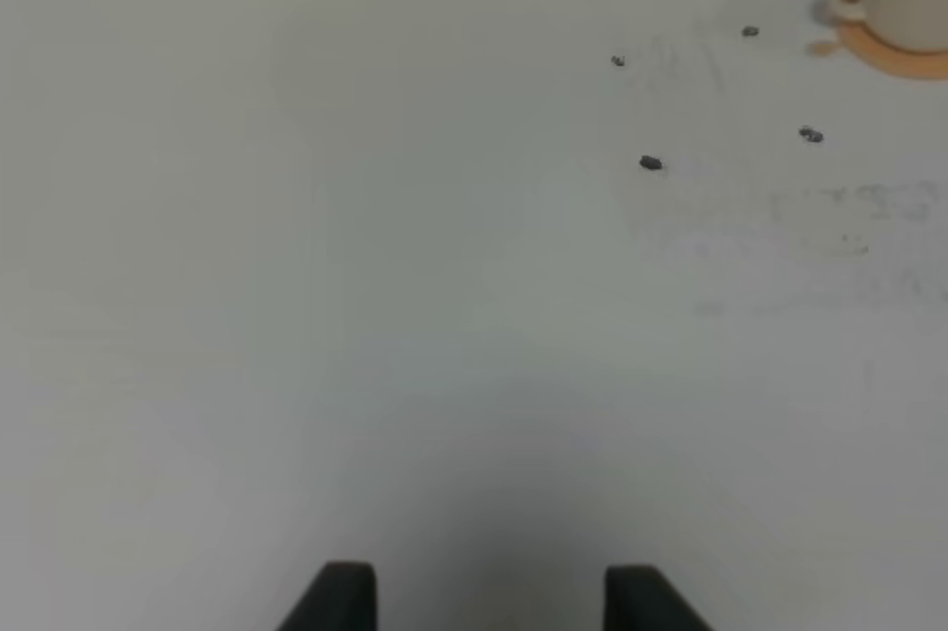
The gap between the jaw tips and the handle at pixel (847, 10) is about 411 mm.
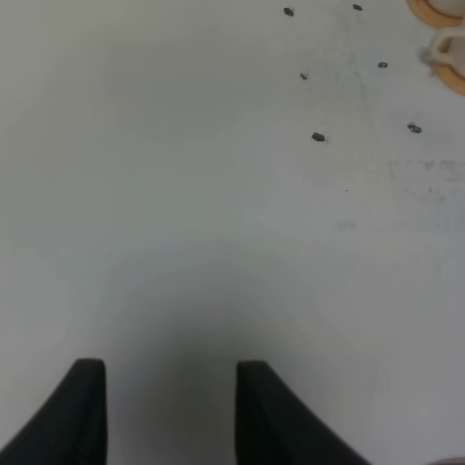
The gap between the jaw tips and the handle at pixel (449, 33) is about 409 mm.
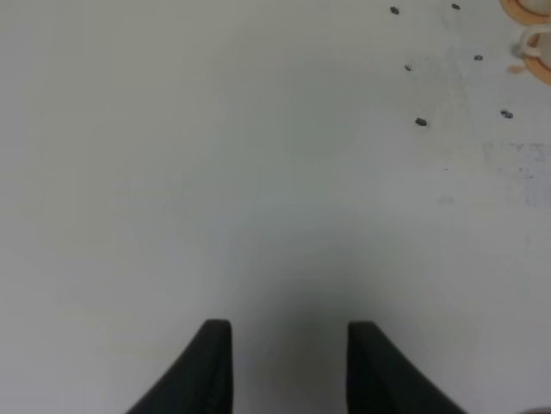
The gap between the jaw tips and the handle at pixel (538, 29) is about 408 mm.
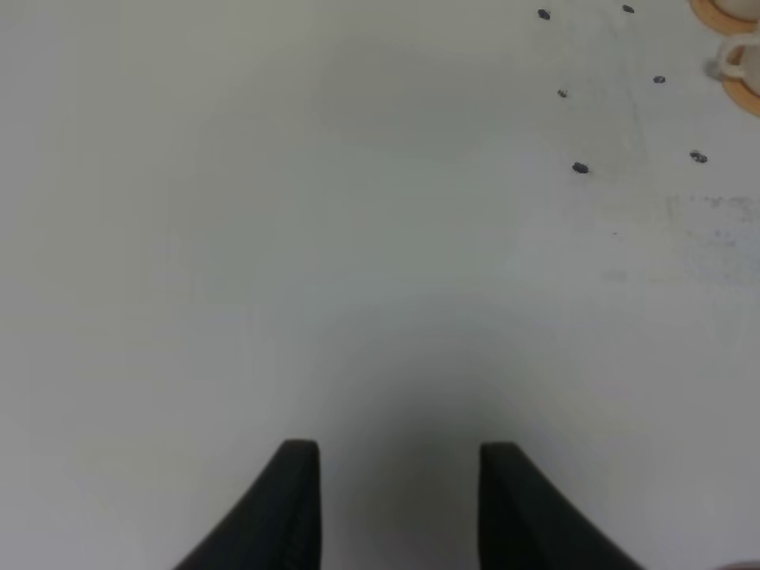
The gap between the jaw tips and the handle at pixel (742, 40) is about 408 mm.
